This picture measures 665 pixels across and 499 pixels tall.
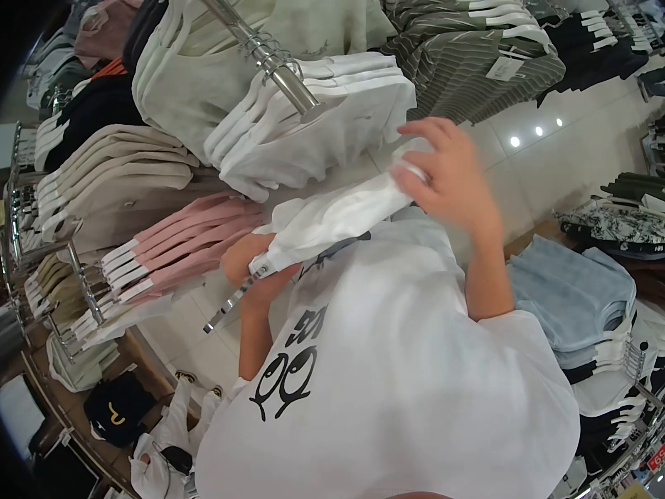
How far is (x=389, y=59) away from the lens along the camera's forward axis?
41.3cm

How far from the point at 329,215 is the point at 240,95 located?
412 millimetres

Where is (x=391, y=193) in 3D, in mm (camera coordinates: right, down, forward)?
(65, -63, 281)

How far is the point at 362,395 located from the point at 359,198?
0.20 metres

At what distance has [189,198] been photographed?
727mm

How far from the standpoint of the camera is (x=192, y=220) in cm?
57.5

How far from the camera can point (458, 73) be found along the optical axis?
1.684 ft

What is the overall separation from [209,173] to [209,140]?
1.249ft

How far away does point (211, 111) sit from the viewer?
1.770ft

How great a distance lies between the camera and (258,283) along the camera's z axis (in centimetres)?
30.9

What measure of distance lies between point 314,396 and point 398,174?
23.6 centimetres

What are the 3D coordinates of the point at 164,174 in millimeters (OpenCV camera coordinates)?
(-437, -194, 537)

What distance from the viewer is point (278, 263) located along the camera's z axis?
0.27 meters

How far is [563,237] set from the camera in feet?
3.19

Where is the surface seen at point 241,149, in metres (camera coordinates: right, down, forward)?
(-0.183, -0.195, 0.455)

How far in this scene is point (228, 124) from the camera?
1.433 feet
